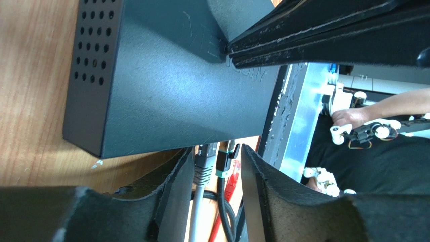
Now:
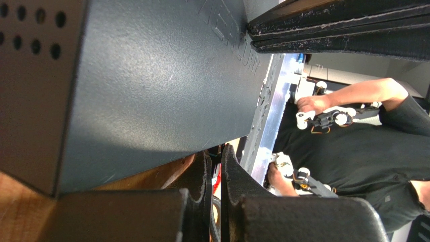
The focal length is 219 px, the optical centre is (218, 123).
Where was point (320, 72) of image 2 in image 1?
[363, 82]
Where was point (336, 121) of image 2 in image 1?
[376, 134]
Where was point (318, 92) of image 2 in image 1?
[356, 103]
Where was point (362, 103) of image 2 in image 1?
[411, 115]
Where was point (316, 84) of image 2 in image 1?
[354, 95]
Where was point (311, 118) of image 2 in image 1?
[348, 132]
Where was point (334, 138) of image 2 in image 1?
[377, 153]
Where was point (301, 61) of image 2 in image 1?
[333, 71]
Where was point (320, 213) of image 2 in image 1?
on the gripper
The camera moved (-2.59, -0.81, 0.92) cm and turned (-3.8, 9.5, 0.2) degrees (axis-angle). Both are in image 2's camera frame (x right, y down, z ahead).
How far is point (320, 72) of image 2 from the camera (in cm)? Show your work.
Match in image 1: (363, 82)
Lens distortion: small
Without the rotation = (363, 82) rotated by (3.8, -9.5, -0.2) degrees = (317, 71)
Shift in x = 317 - 320 = -3 px, too small to triangulate
Depth ≈ 405.6 cm
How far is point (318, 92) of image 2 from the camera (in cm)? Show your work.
Match in image 1: (356, 103)
Lens distortion: small
Without the rotation = (356, 103) rotated by (3.8, -9.5, -0.2) degrees = (310, 90)
Shift in x = 310 - 318 = -8 px, too small to triangulate
Depth ≈ 103.7 cm
